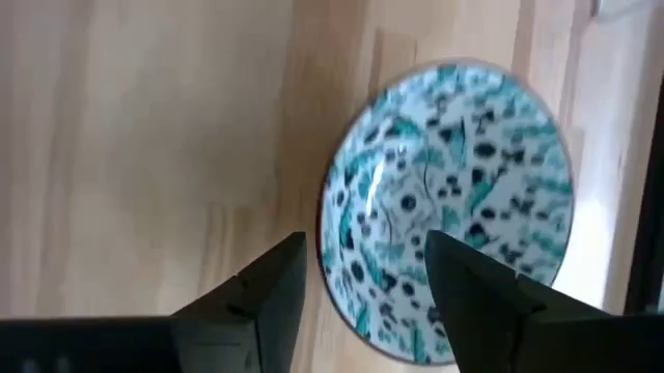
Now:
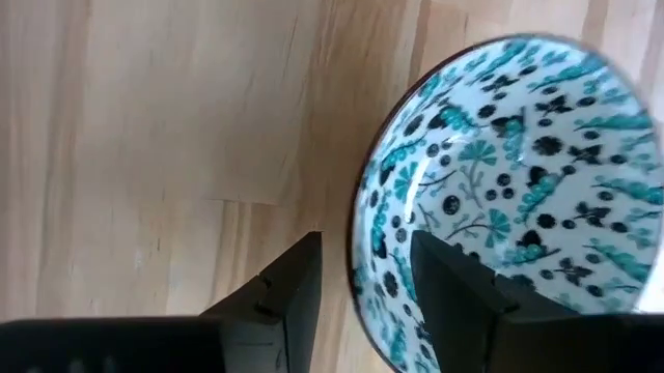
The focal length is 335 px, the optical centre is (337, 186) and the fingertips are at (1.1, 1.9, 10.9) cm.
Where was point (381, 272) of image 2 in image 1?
[349, 262]
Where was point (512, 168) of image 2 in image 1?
[457, 170]
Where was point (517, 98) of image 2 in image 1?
[456, 112]
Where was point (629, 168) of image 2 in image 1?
[545, 167]
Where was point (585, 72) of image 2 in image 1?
[504, 90]
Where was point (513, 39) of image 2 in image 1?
[443, 65]
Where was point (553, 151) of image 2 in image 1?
[489, 155]
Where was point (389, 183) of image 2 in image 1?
[353, 185]
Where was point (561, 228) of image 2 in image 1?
[499, 219]
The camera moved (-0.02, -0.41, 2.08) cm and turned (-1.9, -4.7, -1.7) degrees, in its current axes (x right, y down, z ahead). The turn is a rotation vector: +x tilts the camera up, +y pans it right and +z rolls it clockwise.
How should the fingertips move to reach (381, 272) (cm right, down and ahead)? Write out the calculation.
In image 1: (349, 262)
Lens distortion: small
Corrected for the turn = (349, 262) rotated by (1.9, 4.7, 1.7) degrees = (374, 252)
Disparity in y = 252 - 272 = -20 px
Pixels from centre = 252 - 186 = 66 px
Depth = (focal length * move down - pixels from centre * move ahead) / disparity = (335 * (-0.41) - 66 * 2.08) / (-20) = (-137.35 - 137.28) / (-20) = -274.63 / (-20) = 13.7 cm
Right of the camera = (x - centre x) * depth / focal length = (381 - 337) * 13.7 / 335 = 1.8 cm
Down from the camera = (y - centre y) * depth / focal length = (272 - 186) * 13.7 / 335 = 3.5 cm
From the fingertips = (right, down, depth) - fingertips = (1.8, 3.5, 13.7) - (1.1, 1.9, 10.9) = (0.7, 1.6, 2.8) cm
Between the fingers? no
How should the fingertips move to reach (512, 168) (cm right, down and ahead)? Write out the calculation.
In image 1: (457, 170)
Lens distortion: small
Corrected for the turn = (457, 170) rotated by (1.9, 4.7, 1.7) degrees = (490, 162)
Disparity in x = 490 - 512 = -22 px
Pixels from centre = 490 - 337 = 153 px
Depth = (focal length * move right - pixels from centre * move ahead) / disparity = (335 * (-0.02) - 153 * 2.08) / (-22) = (-6.7 - 318.24) / (-22) = -324.94 / (-22) = 14.8 cm
Right of the camera = (x - centre x) * depth / focal length = (512 - 337) * 14.8 / 335 = 7.7 cm
Down from the camera = (y - centre y) * depth / focal length = (168 - 186) * 14.8 / 335 = -0.8 cm
From the fingertips = (right, down, depth) - fingertips = (7.7, -0.8, 14.8) - (1.1, 1.9, 10.9) = (6.6, -2.7, 3.9) cm
Between the fingers? no
